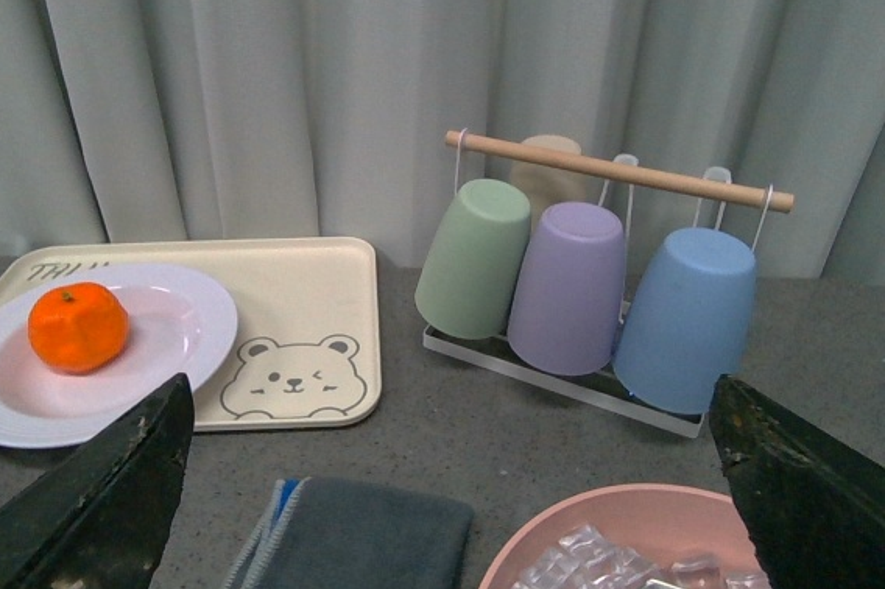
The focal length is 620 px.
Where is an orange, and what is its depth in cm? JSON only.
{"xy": [77, 324], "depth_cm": 48.3}
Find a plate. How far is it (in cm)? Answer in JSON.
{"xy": [3, 398], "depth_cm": 46.2}
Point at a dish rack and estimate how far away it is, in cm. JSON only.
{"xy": [599, 390], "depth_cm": 47.8}
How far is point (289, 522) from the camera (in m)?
0.376
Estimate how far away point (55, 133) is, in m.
0.599
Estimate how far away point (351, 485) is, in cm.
39.9
